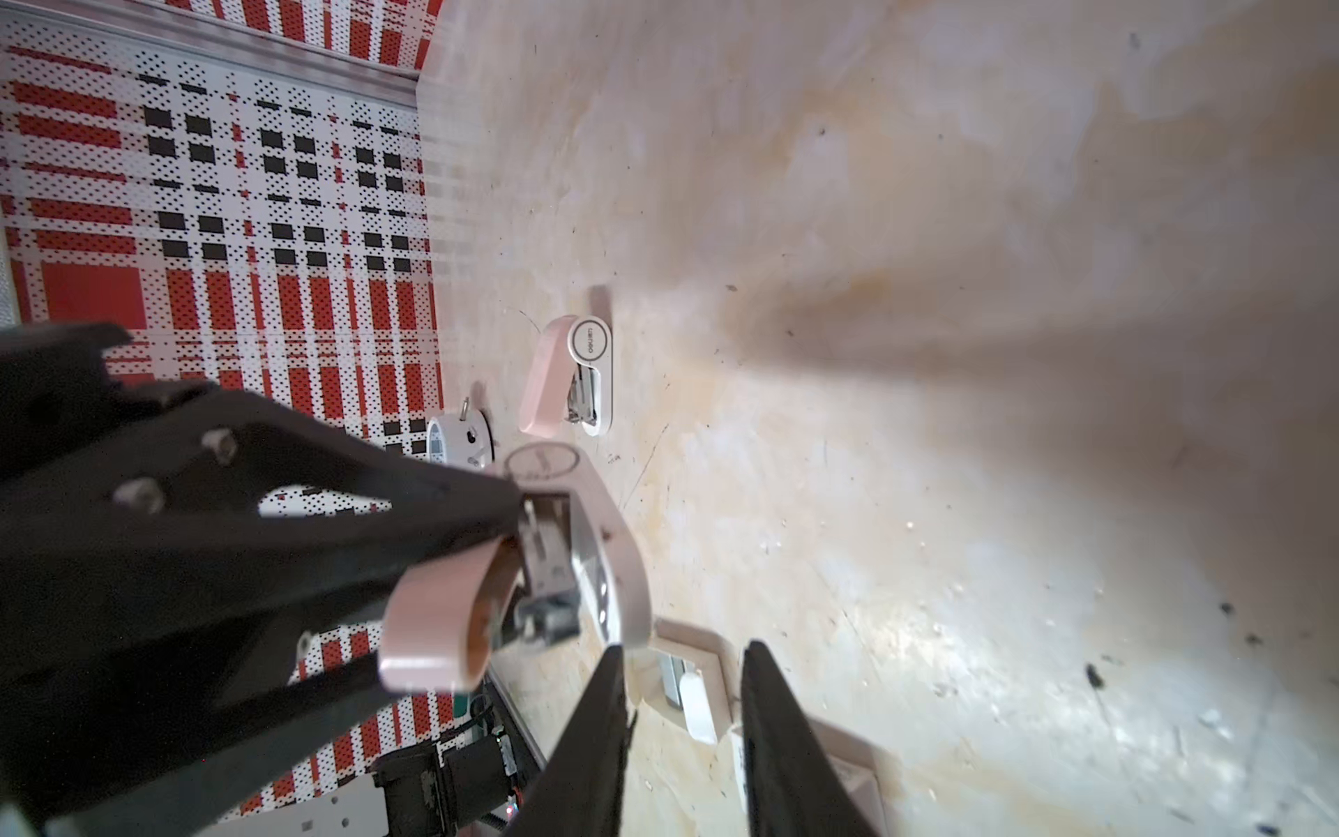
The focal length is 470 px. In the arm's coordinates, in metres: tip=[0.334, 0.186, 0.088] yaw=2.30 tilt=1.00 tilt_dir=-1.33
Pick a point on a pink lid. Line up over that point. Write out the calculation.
Pink lid: at (434, 623)
Spot straight below the gripper: (885, 576)
Offset right in the picture ≈ -0.023 m
Offset up in the picture ≈ 0.013 m (measured parallel to the ground, though from here the point appears below the landing spot)
Picture right, in the arm's axes = (cos(yaw), sin(yaw)) = (cos(2.30), sin(2.30)) = (-0.666, 0.746)
Picture up, in the arm's axes = (-sin(yaw), cos(yaw)) = (-0.746, -0.666)
Move = offset right * picture right + offset up * picture up = -0.023 * (-0.666, 0.746) + 0.013 * (-0.746, -0.666) = (0.006, -0.026) m
Target = tip + move = (0.334, 0.186) + (0.006, -0.026) = (0.340, 0.160) m
Distance to move = sqrt(0.006^2 + (-0.026)^2) = 0.027 m
Lined up to begin with (within 0.02 m)? 0.027 >= 0.02, so no
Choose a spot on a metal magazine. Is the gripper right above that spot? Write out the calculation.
Metal magazine: at (551, 566)
Spot straight below the gripper: (885, 576)
Offset right in the picture ≈ -0.024 m
Offset up in the picture ≈ 0.018 m
Picture right, in the arm's axes = (cos(yaw), sin(yaw)) = (cos(2.30), sin(2.30)) = (-0.666, 0.746)
Picture up, in the arm's axes = (-sin(yaw), cos(yaw)) = (-0.746, -0.666)
Move = offset right * picture right + offset up * picture up = -0.024 * (-0.666, 0.746) + 0.018 * (-0.746, -0.666) = (0.003, -0.030) m
Target = tip + move = (0.334, 0.186) + (0.003, -0.030) = (0.337, 0.156) m
Distance to move = sqrt(0.003^2 + (-0.030)^2) = 0.030 m
Lined up (within 0.02 m)? 0.030 >= 0.02, so no
